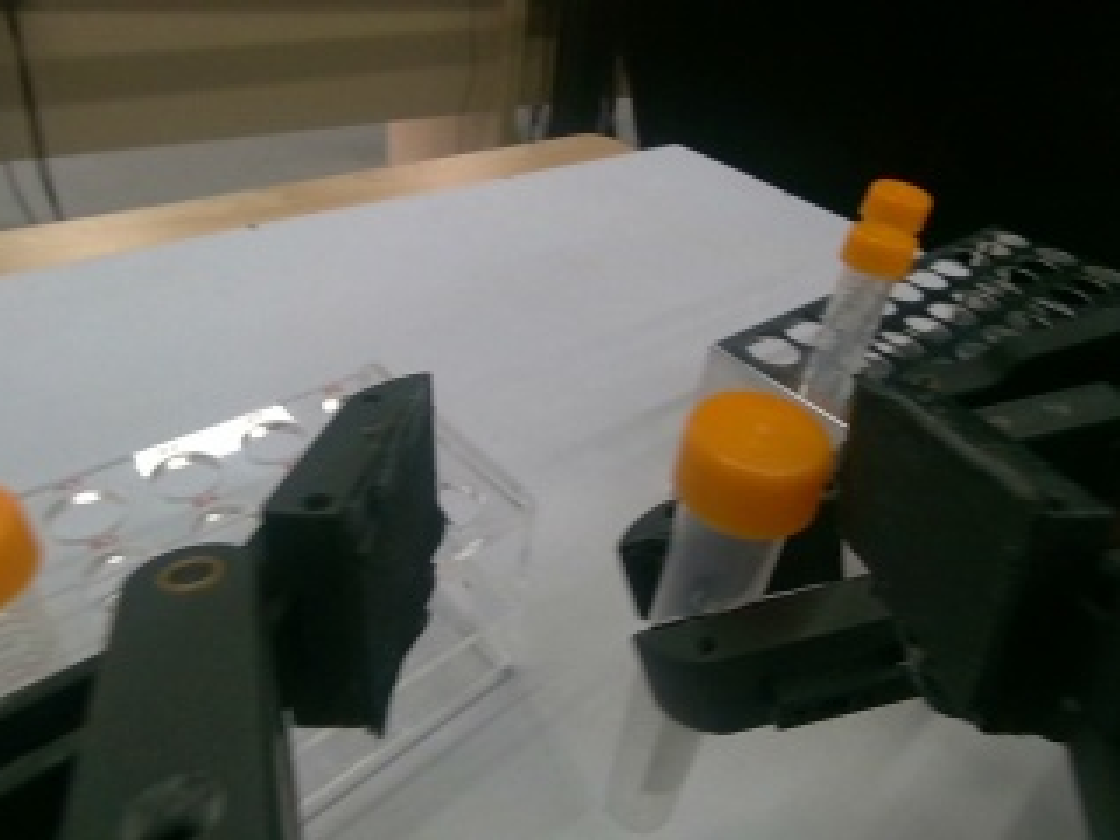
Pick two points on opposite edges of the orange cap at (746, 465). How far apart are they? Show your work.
Actual span ~ 2.2 cm
Edges: (677, 465), (831, 465)
Span in pixels = 831 - 677 = 154 px
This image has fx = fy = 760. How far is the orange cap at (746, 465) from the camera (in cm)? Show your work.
Distance = focal length * actual span / span in pixels = 760 * 2.2 / 154 = 10.9 cm
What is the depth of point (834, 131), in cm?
120.5
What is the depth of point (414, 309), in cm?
41.0
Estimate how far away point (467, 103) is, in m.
1.78
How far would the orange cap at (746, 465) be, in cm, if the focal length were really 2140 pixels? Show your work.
Distance = focal length * actual span / span in pixels = 2140 * 2.2 / 154 = 30.6 cm
